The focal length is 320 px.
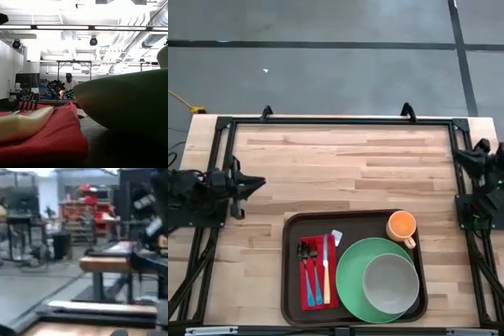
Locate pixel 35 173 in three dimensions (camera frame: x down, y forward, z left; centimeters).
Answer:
(-121.5, 531.7, 74.7)

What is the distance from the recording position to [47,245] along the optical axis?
18.153 feet

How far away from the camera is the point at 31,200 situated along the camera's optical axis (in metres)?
5.405

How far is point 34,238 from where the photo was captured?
564.6 cm

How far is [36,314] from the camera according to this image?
86.5cm

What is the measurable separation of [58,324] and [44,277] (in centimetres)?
426.3

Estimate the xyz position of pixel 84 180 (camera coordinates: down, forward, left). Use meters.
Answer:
(-1.105, 5.226, -0.015)

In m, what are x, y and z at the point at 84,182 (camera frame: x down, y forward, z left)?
(-1.074, 5.222, -0.030)

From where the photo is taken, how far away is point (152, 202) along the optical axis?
65.6 centimetres

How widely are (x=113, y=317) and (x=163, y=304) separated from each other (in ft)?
0.452

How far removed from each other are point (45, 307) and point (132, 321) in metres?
0.272

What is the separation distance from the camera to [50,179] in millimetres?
5341

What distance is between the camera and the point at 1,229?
5.622 meters

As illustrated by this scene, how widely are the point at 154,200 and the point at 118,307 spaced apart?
360 millimetres

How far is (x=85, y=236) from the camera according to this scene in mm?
5316

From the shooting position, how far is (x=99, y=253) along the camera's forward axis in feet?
6.311
